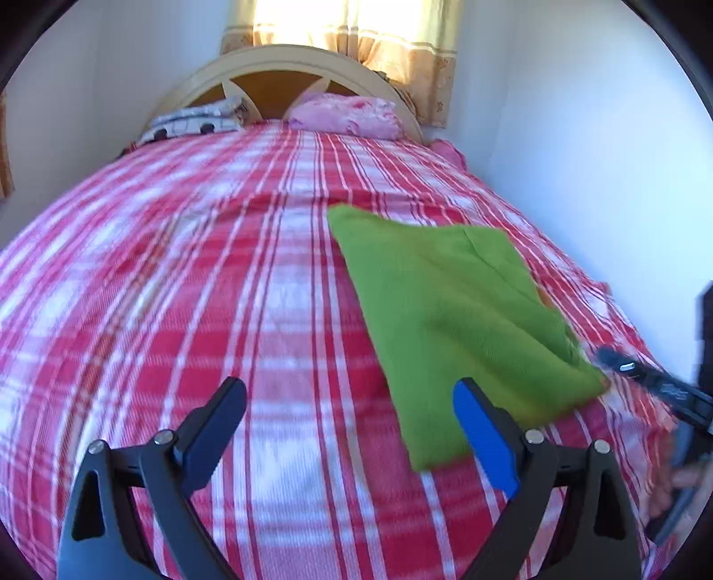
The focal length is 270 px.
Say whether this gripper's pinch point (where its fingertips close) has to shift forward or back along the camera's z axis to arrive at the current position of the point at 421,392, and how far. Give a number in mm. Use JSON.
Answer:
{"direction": "forward", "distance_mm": 31}

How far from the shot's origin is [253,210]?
0.399 meters

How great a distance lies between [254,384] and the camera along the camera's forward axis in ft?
0.606

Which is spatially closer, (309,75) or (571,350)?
(571,350)

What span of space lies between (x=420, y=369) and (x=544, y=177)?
1.816 metres

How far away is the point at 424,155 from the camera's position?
98.1 centimetres

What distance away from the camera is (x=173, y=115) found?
0.990 meters

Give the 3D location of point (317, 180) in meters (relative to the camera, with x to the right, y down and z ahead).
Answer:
(-0.068, -0.263, 0.537)

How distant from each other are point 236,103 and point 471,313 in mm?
1647

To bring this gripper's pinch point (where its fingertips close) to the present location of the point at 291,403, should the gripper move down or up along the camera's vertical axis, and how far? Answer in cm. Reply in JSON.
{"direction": "down", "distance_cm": 3.4}

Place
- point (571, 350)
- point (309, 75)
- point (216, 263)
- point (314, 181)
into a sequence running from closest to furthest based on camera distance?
point (571, 350)
point (216, 263)
point (314, 181)
point (309, 75)

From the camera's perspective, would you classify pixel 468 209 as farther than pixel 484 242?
Yes

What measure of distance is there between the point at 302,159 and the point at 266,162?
0.101 m

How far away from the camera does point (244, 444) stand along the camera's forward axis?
15.0 cm

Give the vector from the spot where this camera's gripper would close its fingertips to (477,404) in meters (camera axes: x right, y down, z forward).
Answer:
(0.048, 0.002, -0.042)

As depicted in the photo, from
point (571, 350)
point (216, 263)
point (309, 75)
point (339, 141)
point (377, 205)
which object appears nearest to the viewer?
point (571, 350)

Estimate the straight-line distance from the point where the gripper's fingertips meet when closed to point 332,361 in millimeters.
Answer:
80

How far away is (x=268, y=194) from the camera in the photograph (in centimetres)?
42.4

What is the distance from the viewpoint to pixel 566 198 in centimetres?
111.4

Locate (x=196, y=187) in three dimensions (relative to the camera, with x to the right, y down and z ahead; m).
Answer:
(-0.322, -0.247, 0.474)

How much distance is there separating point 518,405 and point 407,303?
0.115m

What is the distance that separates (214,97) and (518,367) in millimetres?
1916

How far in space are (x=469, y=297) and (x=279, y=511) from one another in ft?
0.666

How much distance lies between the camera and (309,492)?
0.435ft

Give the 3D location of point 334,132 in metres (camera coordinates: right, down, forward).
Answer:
(-0.065, -0.806, 1.101)

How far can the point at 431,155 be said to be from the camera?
3.371 ft

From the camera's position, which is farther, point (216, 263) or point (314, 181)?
point (314, 181)
